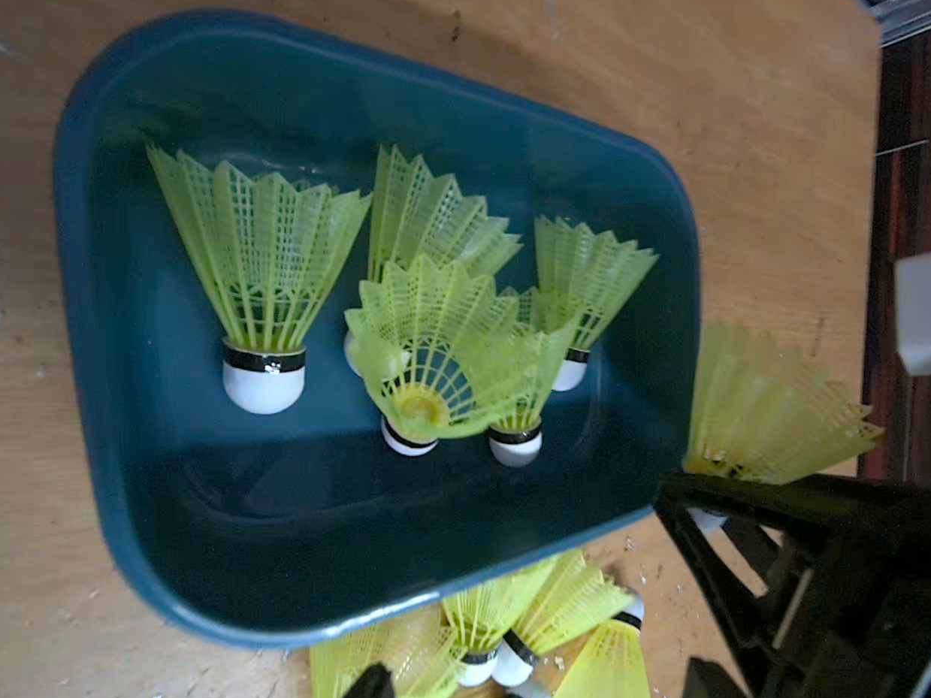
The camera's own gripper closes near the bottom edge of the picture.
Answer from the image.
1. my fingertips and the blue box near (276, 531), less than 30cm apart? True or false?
True.
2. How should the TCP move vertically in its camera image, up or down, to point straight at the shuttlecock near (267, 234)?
up
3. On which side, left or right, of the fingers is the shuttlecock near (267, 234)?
left
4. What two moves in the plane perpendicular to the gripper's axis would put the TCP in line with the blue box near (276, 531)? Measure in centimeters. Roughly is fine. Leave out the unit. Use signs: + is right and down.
(-10, 5)
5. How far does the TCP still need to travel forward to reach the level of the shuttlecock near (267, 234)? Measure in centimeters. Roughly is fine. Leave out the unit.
9
